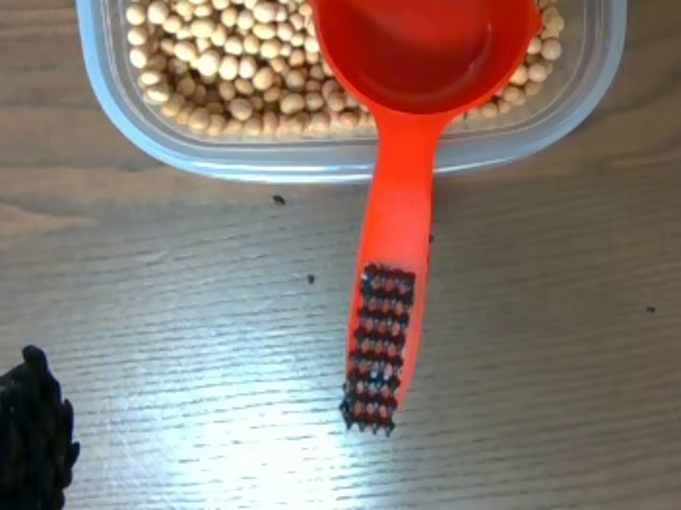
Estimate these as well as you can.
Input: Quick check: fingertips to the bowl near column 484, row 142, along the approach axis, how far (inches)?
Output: About 4.3 inches.
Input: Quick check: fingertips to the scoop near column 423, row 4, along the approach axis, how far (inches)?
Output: About 4.9 inches.
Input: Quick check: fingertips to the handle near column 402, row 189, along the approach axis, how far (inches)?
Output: About 3.6 inches.
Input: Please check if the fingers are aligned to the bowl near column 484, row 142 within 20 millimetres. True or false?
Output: False.
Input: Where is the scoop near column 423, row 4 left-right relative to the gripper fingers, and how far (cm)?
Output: Right by 2.1 centimetres.
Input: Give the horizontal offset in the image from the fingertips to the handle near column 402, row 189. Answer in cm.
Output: Right by 1.3 centimetres.
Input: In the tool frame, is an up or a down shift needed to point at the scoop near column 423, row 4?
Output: Up.
